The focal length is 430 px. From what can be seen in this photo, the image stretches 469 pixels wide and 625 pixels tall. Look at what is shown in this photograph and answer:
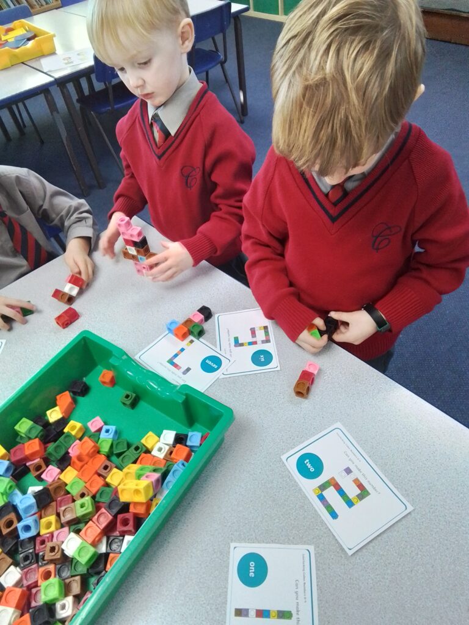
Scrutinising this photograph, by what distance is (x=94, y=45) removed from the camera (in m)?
0.91

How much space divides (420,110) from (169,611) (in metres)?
3.20

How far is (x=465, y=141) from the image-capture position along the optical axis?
2580 millimetres

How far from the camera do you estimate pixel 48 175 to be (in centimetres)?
300

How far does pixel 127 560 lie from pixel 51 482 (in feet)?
0.78

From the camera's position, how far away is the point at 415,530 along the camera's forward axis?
24.5 inches

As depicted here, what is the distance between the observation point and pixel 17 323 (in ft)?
3.32

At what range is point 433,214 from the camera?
743mm

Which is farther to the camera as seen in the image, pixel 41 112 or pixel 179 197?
pixel 41 112

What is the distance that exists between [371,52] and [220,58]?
8.94 feet

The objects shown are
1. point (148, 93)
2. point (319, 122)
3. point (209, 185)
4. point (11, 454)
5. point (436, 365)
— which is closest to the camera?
point (319, 122)

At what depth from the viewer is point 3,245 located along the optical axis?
4.07 ft

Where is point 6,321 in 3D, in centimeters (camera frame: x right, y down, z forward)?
(-54, 2, 101)

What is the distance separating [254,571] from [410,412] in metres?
0.36

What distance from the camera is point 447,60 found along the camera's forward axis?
3.31 m

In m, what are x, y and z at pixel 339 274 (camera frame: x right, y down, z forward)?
(0.21, -0.08, 0.85)

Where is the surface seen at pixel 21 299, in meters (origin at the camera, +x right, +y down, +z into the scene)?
(-0.53, -0.03, 1.06)

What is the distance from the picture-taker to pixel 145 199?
4.30 ft

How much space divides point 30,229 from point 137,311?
0.55 m

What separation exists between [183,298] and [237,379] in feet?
0.90

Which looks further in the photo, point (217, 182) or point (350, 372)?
point (217, 182)

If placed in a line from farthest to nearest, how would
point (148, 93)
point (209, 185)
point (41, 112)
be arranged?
point (41, 112)
point (209, 185)
point (148, 93)
